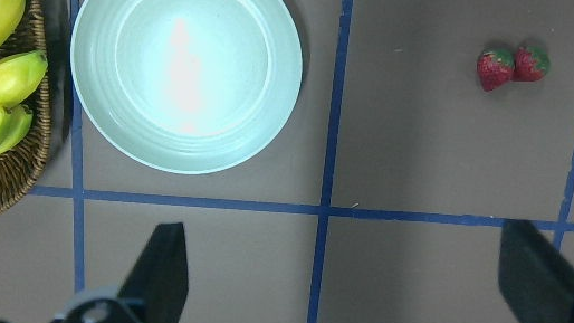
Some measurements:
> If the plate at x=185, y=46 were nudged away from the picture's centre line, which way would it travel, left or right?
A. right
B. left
B.
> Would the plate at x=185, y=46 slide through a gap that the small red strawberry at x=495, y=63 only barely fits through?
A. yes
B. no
B.
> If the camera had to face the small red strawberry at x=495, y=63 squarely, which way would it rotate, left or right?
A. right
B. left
A.
